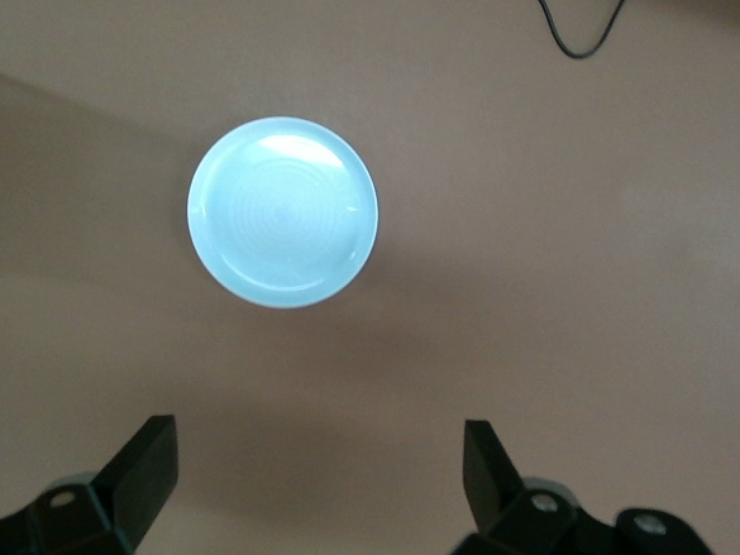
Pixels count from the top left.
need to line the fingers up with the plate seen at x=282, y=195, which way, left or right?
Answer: left
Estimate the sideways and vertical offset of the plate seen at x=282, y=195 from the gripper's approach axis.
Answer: 60 millimetres left, then 79 millimetres up
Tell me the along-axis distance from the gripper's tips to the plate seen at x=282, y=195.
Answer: 337 millimetres
